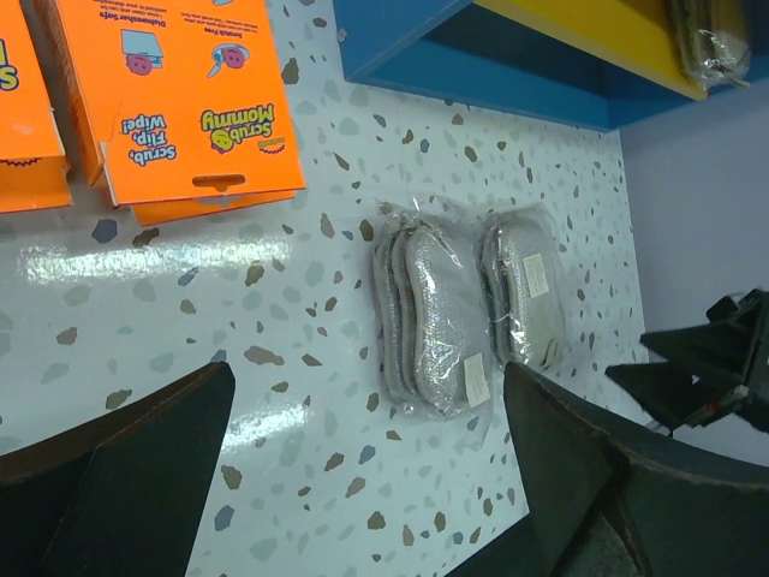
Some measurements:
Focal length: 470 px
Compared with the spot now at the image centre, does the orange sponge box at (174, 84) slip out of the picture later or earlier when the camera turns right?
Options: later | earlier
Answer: earlier
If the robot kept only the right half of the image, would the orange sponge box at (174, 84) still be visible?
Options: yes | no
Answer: no
